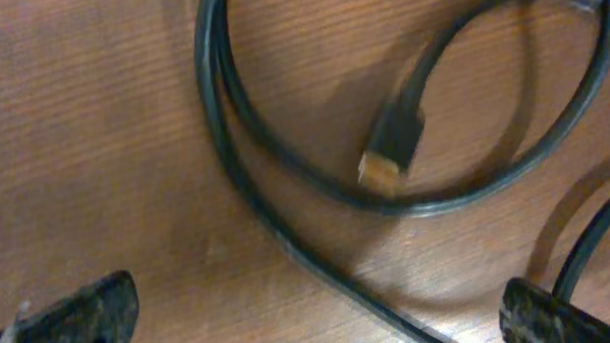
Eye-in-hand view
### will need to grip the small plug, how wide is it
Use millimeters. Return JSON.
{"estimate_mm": 16}

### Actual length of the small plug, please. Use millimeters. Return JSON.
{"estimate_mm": 31}

